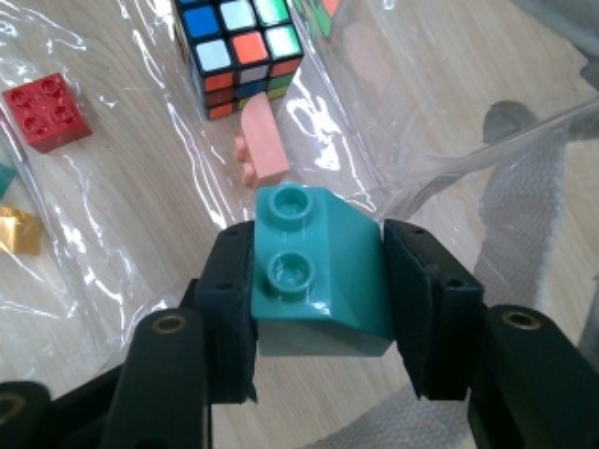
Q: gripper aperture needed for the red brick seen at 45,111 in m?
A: Close to 0.03 m.
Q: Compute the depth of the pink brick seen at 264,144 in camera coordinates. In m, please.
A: The camera is 0.23 m from the pink brick seen at 264,144.
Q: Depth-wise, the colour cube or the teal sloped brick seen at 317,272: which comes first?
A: The teal sloped brick is nearer the lens.
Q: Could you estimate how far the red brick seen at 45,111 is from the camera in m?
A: Estimated at 0.22 m.
